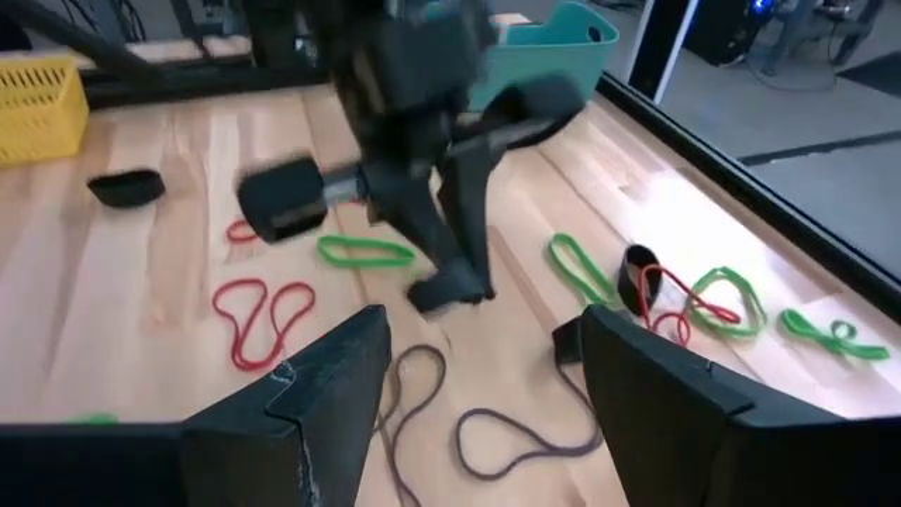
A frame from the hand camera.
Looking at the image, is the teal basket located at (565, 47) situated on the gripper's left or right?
right
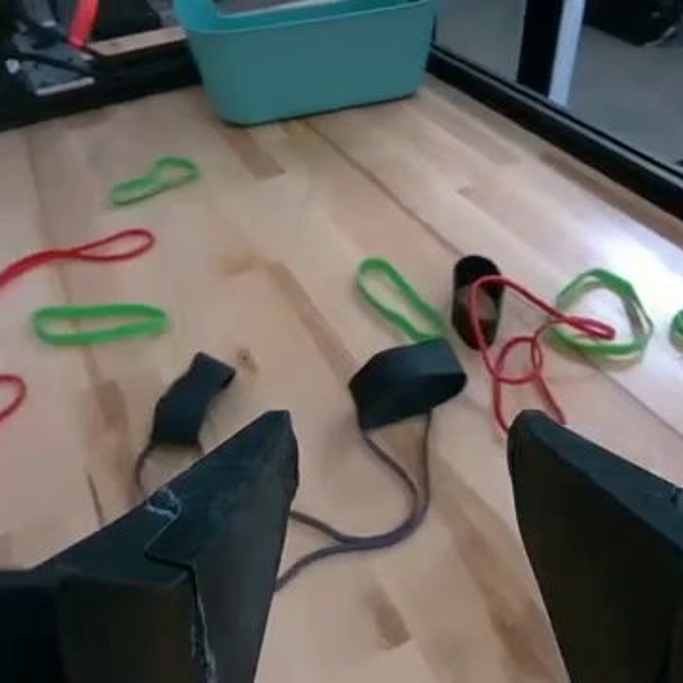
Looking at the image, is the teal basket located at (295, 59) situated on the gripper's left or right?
left
